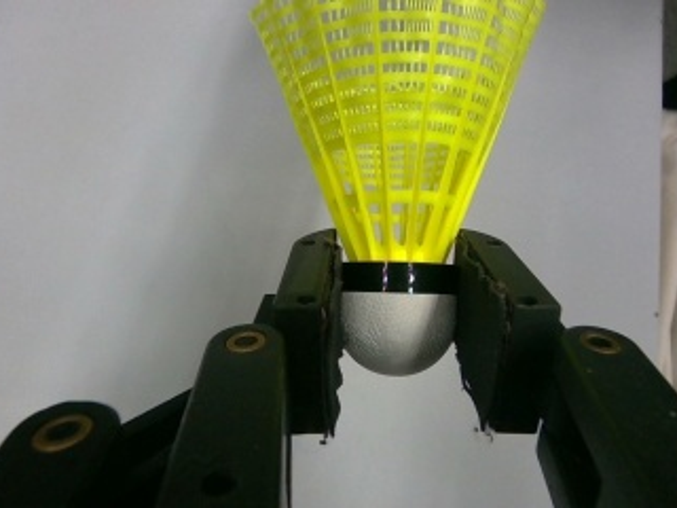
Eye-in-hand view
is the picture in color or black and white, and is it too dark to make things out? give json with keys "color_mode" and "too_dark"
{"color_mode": "color", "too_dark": false}
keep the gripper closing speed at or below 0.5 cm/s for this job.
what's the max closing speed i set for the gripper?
the max closing speed is 0.5 cm/s.
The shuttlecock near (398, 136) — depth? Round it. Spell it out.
three inches
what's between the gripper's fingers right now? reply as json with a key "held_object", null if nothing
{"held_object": "shuttlecock"}
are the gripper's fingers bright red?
no, the fingers are black.
